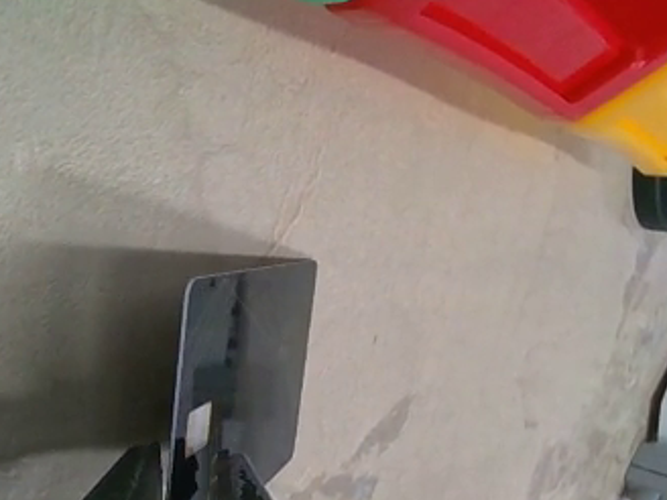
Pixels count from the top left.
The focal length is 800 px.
the surface at x=198, y=342 depth (from camera) ... 15 cm
line length the surface at x=354, y=293 to the surface at x=285, y=425 ... 5 cm
front-most of the surface at x=100, y=137, the surface at x=285, y=425 ... the surface at x=100, y=137
